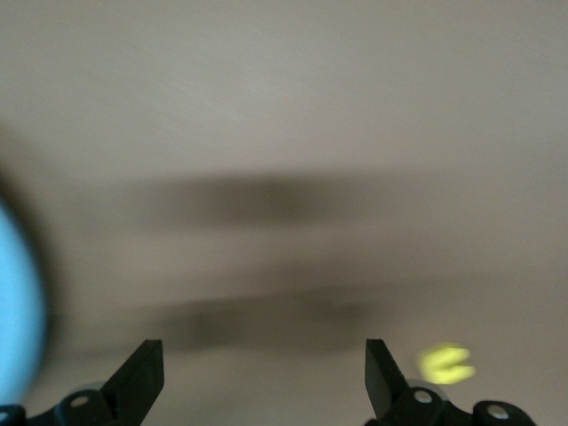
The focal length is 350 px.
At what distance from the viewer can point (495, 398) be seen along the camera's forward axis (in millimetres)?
245

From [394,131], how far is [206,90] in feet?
0.351

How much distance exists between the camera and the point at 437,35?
0.187m

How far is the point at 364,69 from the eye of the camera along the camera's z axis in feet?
0.616

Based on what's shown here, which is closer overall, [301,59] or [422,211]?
[301,59]

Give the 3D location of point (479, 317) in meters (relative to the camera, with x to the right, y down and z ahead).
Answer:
(0.127, 0.066, 0.226)

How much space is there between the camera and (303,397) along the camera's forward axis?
0.740 ft

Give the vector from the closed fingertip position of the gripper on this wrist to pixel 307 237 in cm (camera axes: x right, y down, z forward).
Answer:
(2.3, -5.0, 4.0)

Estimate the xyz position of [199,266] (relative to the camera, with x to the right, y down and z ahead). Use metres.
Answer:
(-0.051, 0.029, 0.202)

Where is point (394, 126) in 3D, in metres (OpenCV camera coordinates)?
(0.061, -0.051, 0.195)

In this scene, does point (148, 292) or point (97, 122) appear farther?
point (148, 292)

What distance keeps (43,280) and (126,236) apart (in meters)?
0.053

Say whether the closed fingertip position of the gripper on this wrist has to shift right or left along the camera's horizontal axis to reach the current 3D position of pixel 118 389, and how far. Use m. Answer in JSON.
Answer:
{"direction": "left", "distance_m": 0.046}

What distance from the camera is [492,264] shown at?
0.717ft

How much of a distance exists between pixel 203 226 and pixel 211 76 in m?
0.082

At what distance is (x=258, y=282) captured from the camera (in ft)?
0.678

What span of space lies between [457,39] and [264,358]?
0.219 metres

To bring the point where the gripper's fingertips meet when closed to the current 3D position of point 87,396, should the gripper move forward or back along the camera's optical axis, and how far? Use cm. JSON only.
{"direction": "back", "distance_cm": 5.9}

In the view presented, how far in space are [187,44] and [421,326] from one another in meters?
0.217

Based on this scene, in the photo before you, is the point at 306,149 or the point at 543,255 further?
the point at 543,255

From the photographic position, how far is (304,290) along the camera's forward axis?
0.211m

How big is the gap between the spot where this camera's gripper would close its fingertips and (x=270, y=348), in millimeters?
56

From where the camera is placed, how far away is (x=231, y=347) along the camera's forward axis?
0.214 m

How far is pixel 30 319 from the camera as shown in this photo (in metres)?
0.176

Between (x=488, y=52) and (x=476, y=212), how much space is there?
0.301 feet
